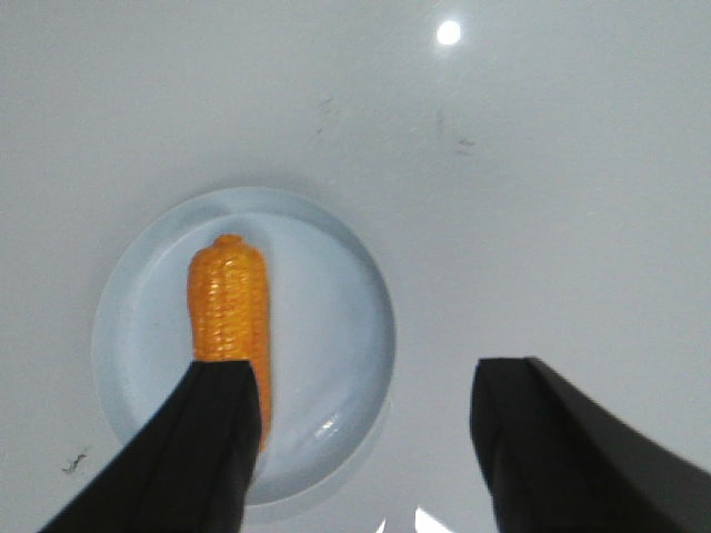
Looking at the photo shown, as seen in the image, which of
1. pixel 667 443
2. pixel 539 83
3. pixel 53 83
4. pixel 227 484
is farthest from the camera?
pixel 53 83

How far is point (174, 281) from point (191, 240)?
0.092ft

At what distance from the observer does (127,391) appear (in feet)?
1.11

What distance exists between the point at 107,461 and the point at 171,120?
0.718ft

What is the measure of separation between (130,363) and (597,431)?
12.33 inches

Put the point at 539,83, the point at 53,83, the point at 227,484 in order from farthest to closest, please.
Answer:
1. the point at 53,83
2. the point at 539,83
3. the point at 227,484

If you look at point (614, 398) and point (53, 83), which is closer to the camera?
point (614, 398)

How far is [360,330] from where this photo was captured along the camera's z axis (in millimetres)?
332

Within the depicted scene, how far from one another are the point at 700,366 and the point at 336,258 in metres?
0.22

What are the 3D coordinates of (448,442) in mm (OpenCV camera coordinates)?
(56, 110, 321)

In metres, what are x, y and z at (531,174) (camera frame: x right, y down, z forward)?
(0.109, -0.048, 0.333)

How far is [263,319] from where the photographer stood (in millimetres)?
316

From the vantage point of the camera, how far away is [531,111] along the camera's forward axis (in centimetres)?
33.7

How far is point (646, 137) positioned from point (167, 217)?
297 millimetres

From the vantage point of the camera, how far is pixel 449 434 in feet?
1.05

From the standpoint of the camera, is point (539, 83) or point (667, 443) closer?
point (667, 443)

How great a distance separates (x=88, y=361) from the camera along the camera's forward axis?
1.142 feet

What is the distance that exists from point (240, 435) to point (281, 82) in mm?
288

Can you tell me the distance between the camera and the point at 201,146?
0.36 metres

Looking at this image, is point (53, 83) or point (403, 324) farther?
point (53, 83)

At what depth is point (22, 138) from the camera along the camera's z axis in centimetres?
36.8

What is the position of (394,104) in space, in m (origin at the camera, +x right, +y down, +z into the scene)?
(0.027, -0.094, 0.346)

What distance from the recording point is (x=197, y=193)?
0.35 metres
